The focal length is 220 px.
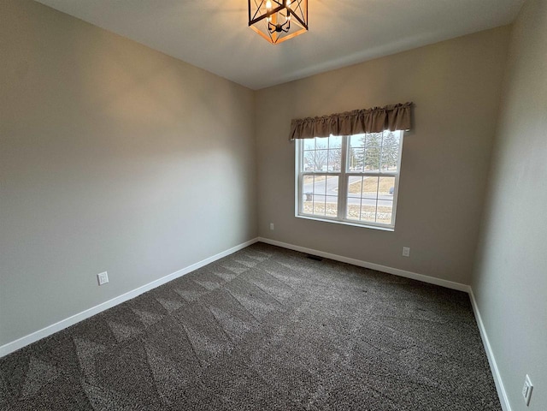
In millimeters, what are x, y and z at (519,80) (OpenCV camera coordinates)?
(1768, -901, 1591)

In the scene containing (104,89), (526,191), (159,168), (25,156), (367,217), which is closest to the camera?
(526,191)

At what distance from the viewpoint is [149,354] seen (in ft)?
5.38

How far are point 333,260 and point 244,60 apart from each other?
2812 millimetres

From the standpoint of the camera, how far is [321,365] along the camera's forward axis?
60.2 inches

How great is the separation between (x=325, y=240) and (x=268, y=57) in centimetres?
245

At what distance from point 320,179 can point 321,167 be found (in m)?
0.18

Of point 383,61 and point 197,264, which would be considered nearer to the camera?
point 383,61

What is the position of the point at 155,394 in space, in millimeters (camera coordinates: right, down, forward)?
(-720, 1146, 1344)

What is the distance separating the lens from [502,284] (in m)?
1.49

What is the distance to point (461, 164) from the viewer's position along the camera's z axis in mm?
2229

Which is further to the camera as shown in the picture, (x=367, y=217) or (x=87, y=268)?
(x=367, y=217)

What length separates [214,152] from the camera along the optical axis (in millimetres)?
3061

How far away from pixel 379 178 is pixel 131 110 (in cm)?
287

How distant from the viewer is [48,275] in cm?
182

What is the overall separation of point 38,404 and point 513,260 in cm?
298

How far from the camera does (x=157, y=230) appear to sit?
8.28 ft

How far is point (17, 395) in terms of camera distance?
1.35m

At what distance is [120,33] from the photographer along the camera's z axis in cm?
204

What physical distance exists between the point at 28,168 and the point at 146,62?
1.43m

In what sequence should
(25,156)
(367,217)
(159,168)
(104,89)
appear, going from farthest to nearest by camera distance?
(367,217)
(159,168)
(104,89)
(25,156)

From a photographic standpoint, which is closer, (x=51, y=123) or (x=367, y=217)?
(x=51, y=123)

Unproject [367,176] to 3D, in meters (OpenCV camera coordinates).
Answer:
(1.22, -0.37, 2.87)
